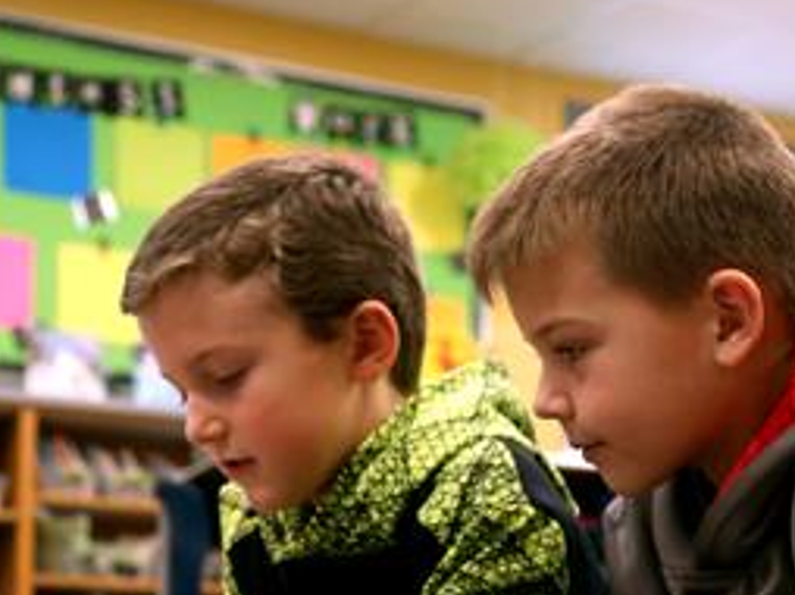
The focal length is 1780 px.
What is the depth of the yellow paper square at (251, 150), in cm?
607.8
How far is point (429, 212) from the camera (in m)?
6.363
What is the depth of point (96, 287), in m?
5.740
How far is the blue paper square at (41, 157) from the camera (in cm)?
577.3
